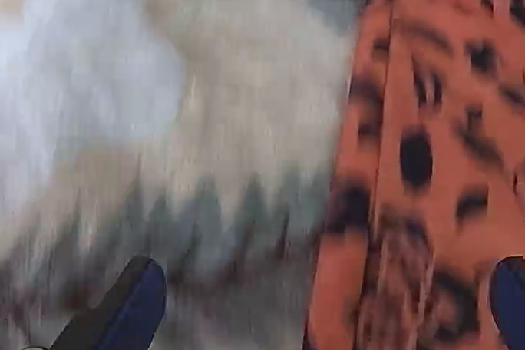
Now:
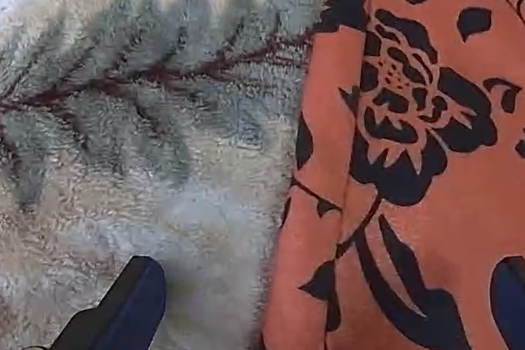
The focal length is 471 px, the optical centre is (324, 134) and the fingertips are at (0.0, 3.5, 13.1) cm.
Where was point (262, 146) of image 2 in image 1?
out of view
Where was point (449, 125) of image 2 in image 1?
[438, 324]
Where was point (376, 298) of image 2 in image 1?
out of view
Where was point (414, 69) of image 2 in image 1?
[411, 269]
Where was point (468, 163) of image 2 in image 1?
out of view
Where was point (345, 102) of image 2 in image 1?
[347, 315]
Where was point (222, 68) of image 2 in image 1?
[234, 279]
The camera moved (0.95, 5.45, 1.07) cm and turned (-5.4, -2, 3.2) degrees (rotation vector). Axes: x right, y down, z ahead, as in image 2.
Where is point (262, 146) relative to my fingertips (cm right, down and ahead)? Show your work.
In image 1: out of view, so can't triangulate
Depth by eye ~ 13.6 cm
Right of the camera = (x - centre x) * depth / focal length = (262 - 324) * 13.6 / 471 = -1.8 cm
Down from the camera = (y - centre y) * depth / focal length = (146 - 134) * 13.6 / 471 = 0.3 cm
From the fingertips = (right, down, depth) - fingertips = (-1.8, 0.3, 13.6) - (0.0, 3.5, 13.1) = (-1.8, -3.2, 0.5) cm
Between the fingers? no
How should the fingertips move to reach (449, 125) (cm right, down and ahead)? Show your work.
In image 1: (438, 324)
Lens distortion: too large to triangulate
Depth by eye ~ 15.2 cm
Right of the camera = (x - centre x) * depth / focal length = (449 - 324) * 15.2 / 471 = 4.0 cm
Down from the camera = (y - centre y) * depth / focal length = (125 - 134) * 15.2 / 471 = -0.3 cm
From the fingertips = (right, down, depth) - fingertips = (4.0, -0.3, 15.2) - (0.0, 3.5, 13.1) = (4.0, -3.8, 2.1) cm
Between the fingers? no
